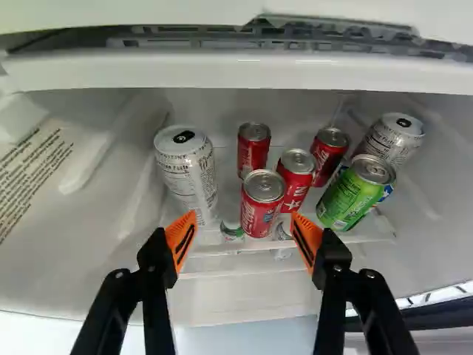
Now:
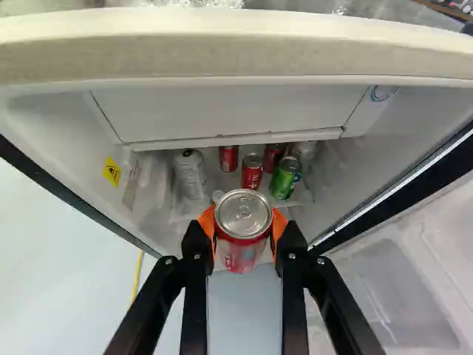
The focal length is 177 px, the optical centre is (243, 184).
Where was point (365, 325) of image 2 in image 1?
on the gripper
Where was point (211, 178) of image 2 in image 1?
[224, 191]
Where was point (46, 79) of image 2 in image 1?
out of view
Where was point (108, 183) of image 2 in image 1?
out of view
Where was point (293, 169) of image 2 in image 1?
[376, 177]
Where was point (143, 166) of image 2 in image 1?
[79, 148]
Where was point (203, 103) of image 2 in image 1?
out of view
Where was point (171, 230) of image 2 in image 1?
hidden
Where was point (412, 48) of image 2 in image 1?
out of view
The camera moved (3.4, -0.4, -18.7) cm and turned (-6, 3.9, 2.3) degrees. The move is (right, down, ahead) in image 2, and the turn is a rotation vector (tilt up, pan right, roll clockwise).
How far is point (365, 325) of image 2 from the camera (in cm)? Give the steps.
Same point in image 1: it moves with the camera, so can't triangulate
Depth by eye ≈ 8.5 cm
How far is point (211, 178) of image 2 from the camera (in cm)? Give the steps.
Same point in image 1: (224, 191)
Lens distortion: small
Without the rotation = (224, 191) rotated by (6, -3.9, -2.3) degrees = (212, 173)
Disparity in y = 173 - 178 = -5 px, too small to triangulate
Depth by eye ≈ 54.8 cm
